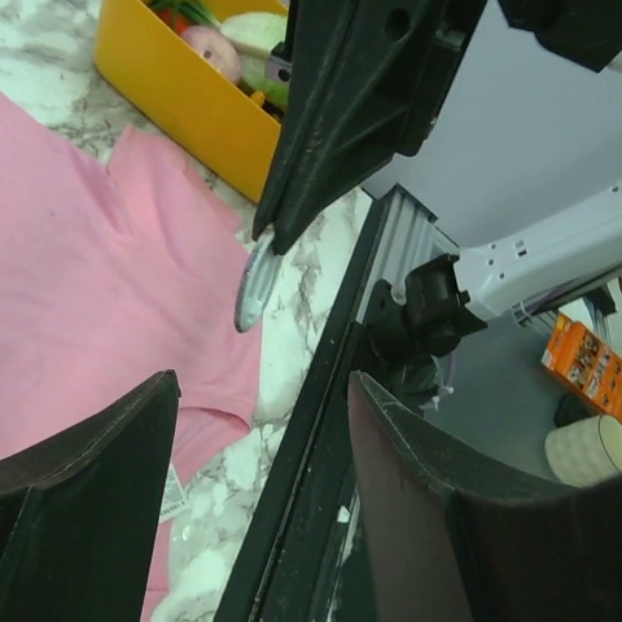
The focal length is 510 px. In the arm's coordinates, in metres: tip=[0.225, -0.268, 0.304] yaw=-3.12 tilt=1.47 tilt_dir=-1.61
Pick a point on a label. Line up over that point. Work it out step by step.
Label: pixel (172, 504)
Going straight down, the gripper lands at: (57, 531)
Gap right in the image ≈ 0.082 m
Gap up in the image ≈ 0.027 m
Image right, in the arm's axes = (cos(yaw), sin(yaw)) = (cos(-3.12), sin(-3.12)) = (-1.000, -0.022)
Image up, in the arm's axes = (-sin(yaw), cos(yaw)) = (0.022, -1.000)
Move = gap right × image right + gap up × image up = 0.082 × (-1.000, -0.022) + 0.027 × (0.022, -1.000) = (-0.081, -0.029) m
Goal = tip + move = (0.225, -0.268) + (-0.081, -0.029) = (0.144, -0.297) m
Length of the move = √((-0.081)² + (-0.029)²) = 0.086 m
Lined up before moving (within 0.02 m)? 0.086 ≥ 0.02, so no
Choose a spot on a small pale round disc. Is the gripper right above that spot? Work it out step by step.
Small pale round disc: pixel (262, 268)
Going straight down, the gripper lands at: (57, 531)
Gap right in the image ≈ 0.004 m
Gap up in the image ≈ 0.049 m
Image right, in the arm's axes = (cos(yaw), sin(yaw)) = (cos(-3.12), sin(-3.12)) = (-1.000, -0.022)
Image up, in the arm's axes = (-sin(yaw), cos(yaw)) = (0.022, -1.000)
Move = gap right × image right + gap up × image up = 0.004 × (-1.000, -0.022) + 0.049 × (0.022, -1.000) = (-0.003, -0.049) m
Goal = tip + move = (0.225, -0.268) + (-0.003, -0.049) = (0.222, -0.317) m
Length of the move = √((-0.003)² + (-0.049)²) = 0.049 m
Lined up (within 0.02 m)? 0.049 ≥ 0.02, so no
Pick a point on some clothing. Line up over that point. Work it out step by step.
Clothing: pixel (38, 279)
Going straight down, the gripper lands at: (57, 531)
Gap right in the image ≈ -0.061 m
Gap up in the image ≈ 0.191 m
Image right, in the arm's axes = (cos(yaw), sin(yaw)) = (cos(-3.12), sin(-3.12)) = (-1.000, -0.022)
Image up, in the arm's axes = (-sin(yaw), cos(yaw)) = (0.022, -1.000)
Move = gap right × image right + gap up × image up = -0.061 × (-1.000, -0.022) + 0.191 × (0.022, -1.000) = (0.065, -0.190) m
Goal = tip + move = (0.225, -0.268) + (0.065, -0.190) = (0.290, -0.458) m
Length of the move = √(0.065² + (-0.190)²) = 0.201 m
Lined up before moving (within 0.02 m)? 0.201 ≥ 0.02, so no
